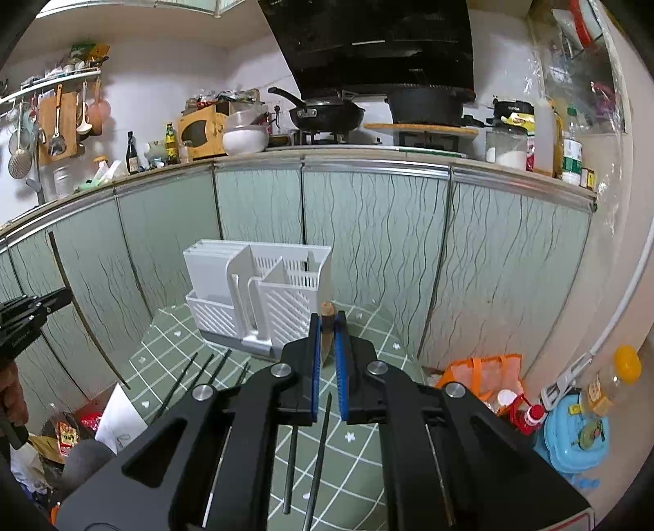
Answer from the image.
**Question:** How much further from the lens than the spot at pixel [146, 384] is the spot at pixel [182, 335]?
**Answer:** About 12.1 centimetres.

**Question:** How much further from the lens than the spot at pixel [355, 389] is the spot at pixel [183, 365]?
**Answer:** About 29.7 centimetres.

**Question:** How much further from the lens than the spot at pixel [384, 315] is the spot at pixel [155, 130]?
**Answer:** About 52.4 centimetres.

**Question:** How far does the spot at pixel [414, 166] lie from the point of view of this shot?
**Answer:** About 58.4 centimetres.

**Question:** In three-dimensional space, how far apart are the spot at pixel [146, 384] and the spot at pixel [414, 166]?
**Answer:** About 75.8 centimetres.

